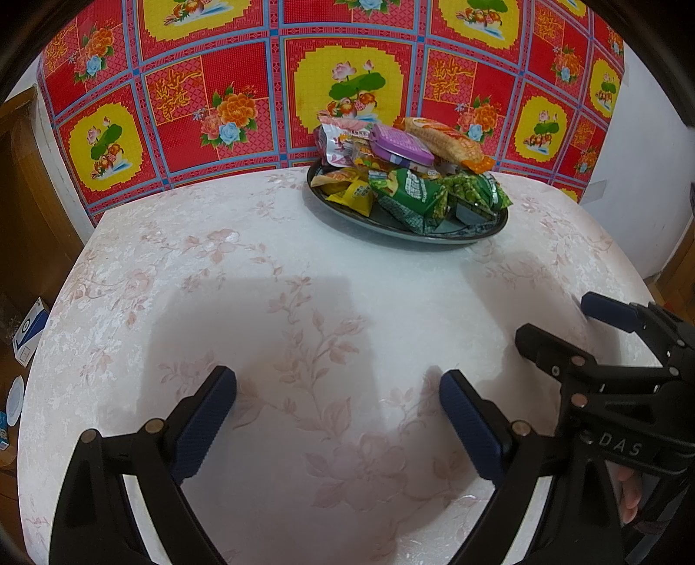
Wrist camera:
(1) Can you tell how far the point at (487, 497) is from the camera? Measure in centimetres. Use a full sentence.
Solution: The camera sees the point at (487, 497) at a depth of 7.6 centimeters.
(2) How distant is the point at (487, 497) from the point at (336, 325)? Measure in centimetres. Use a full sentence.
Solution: As the crow flies, the point at (336, 325) to the point at (487, 497) is 11.3 centimeters.
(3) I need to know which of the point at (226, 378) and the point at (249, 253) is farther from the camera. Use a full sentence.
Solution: Depth comparison of the point at (226, 378) and the point at (249, 253): the farther is the point at (249, 253).
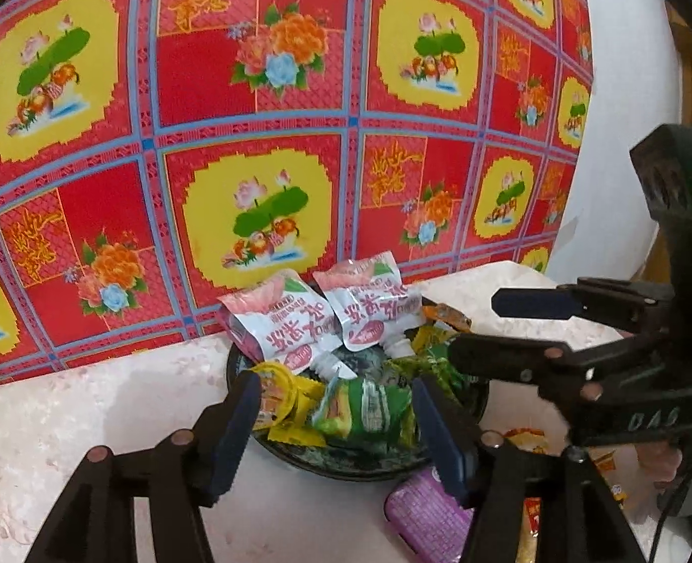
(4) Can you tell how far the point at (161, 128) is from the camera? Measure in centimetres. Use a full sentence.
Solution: The camera sees the point at (161, 128) at a depth of 15.2 centimeters.
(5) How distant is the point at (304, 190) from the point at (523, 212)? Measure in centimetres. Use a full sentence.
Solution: As the crow flies, the point at (523, 212) to the point at (304, 190) is 31.7 centimeters.
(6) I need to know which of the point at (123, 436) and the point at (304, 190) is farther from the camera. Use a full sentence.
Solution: Depth comparison of the point at (123, 436) and the point at (304, 190): the farther is the point at (304, 190).
